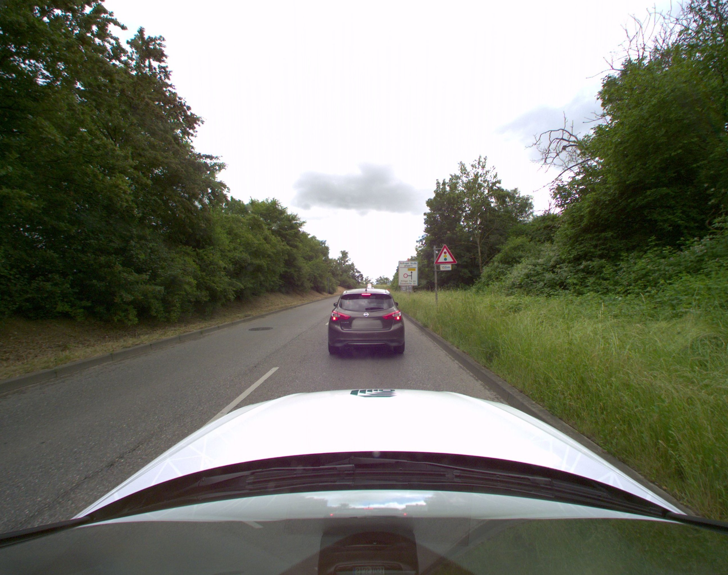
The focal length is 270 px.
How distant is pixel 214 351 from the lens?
658 cm

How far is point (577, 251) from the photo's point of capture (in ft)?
41.7

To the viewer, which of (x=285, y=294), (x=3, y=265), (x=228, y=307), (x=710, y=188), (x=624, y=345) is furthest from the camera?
(x=285, y=294)

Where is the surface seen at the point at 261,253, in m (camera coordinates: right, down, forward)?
(-6.13, -1.82, 15.51)

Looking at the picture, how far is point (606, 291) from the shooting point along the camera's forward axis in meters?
11.1

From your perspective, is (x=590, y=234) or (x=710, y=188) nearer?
(x=710, y=188)

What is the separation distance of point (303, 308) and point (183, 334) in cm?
1151

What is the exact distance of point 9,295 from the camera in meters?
6.25

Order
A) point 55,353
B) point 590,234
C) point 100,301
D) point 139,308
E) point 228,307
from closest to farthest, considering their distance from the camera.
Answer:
point 55,353
point 100,301
point 139,308
point 590,234
point 228,307

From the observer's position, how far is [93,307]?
810 centimetres

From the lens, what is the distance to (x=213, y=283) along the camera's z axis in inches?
454

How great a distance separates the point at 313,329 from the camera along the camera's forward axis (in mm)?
10073

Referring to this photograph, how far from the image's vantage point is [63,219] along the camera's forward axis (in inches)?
272

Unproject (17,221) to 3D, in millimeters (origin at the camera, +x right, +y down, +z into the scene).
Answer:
(-7959, -1435, 6173)

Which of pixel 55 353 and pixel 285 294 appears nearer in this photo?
pixel 55 353

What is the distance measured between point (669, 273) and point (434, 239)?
2314cm

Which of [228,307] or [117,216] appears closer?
[117,216]

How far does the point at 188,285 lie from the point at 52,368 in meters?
6.17

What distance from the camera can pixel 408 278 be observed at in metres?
22.3

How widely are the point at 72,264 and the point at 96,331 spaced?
6.34 feet

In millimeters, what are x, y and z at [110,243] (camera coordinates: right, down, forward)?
(-7907, -1285, 8323)

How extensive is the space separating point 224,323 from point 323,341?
5020mm

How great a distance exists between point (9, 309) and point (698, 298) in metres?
15.0
